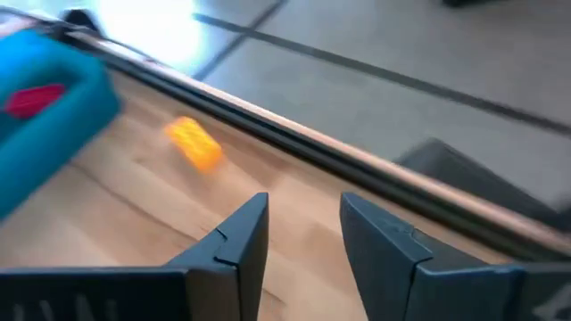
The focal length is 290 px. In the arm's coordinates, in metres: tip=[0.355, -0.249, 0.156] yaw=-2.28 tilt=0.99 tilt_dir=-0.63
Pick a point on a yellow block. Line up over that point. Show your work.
Yellow block: at (191, 138)
Where the gripper would land: (321, 294)
Error right in the picture ≈ -0.131 m
Error up in the picture ≈ 0.157 m
Picture right, in the arm's axes = (cos(yaw), sin(yaw)) = (cos(-2.28), sin(-2.28)) = (-0.651, -0.759)
Picture up, in the arm's axes = (-sin(yaw), cos(yaw)) = (0.759, -0.651)
Move = error right · picture right + error up · picture up = -0.131 · (-0.651, -0.759) + 0.157 · (0.759, -0.651) = (0.204, -0.003) m
New position = tip + move = (0.355, -0.249) + (0.204, -0.003) = (0.559, -0.252) m
Length of the move = √(0.204² + (-0.003)²) = 0.204 m
Lined up before moving (within 0.02 m)? 0.204 ≥ 0.02, so no
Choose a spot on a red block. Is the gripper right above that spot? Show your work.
Red block: at (28, 102)
Where the gripper would land: (321, 294)
Error right in the picture ≈ -0.360 m
Error up in the picture ≈ 0.231 m
Picture right, in the arm's axes = (cos(yaw), sin(yaw)) = (cos(-2.28), sin(-2.28)) = (-0.651, -0.759)
Picture up, in the arm's axes = (-sin(yaw), cos(yaw)) = (0.759, -0.651)
Move = error right · picture right + error up · picture up = -0.360 · (-0.651, -0.759) + 0.231 · (0.759, -0.651) = (0.410, 0.123) m
New position = tip + move = (0.355, -0.249) + (0.410, 0.123) = (0.765, -0.126) m
Length of the move = √(0.410² + 0.123²) = 0.428 m
Lined up (within 0.02 m)? 0.428 ≥ 0.02, so no
